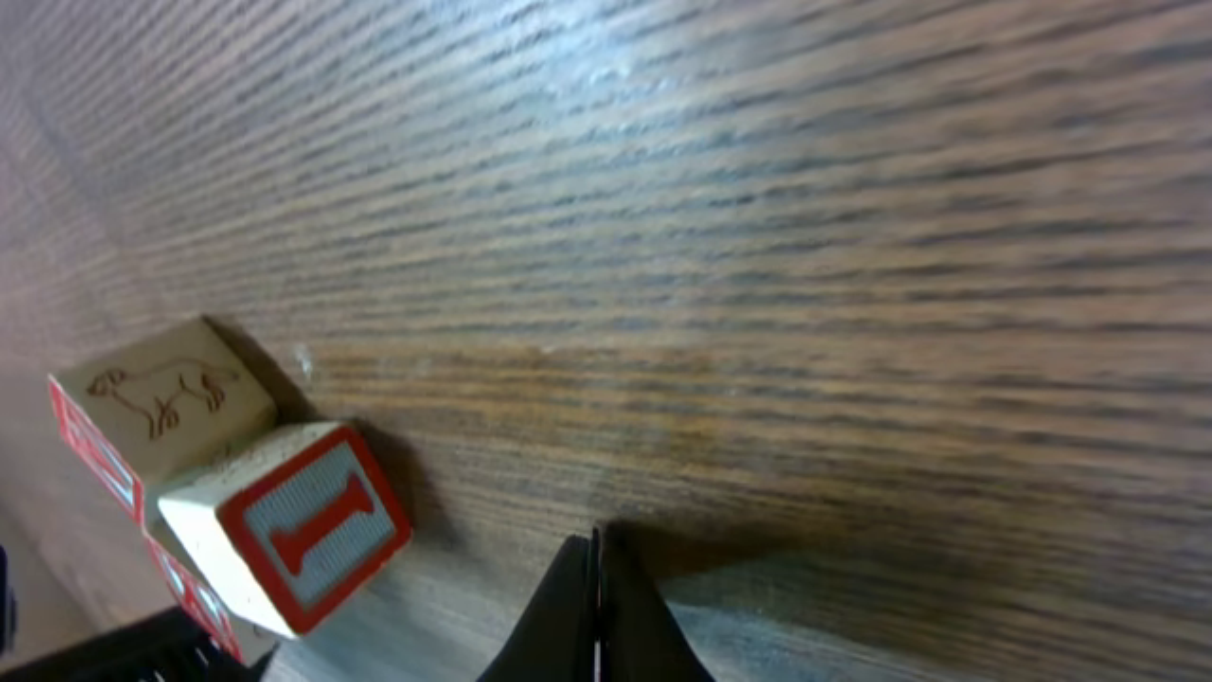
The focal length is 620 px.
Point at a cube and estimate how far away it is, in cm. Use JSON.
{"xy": [288, 521], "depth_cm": 10.9}
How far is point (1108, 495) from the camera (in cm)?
5.4
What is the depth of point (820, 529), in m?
0.073
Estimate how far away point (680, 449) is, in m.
0.079
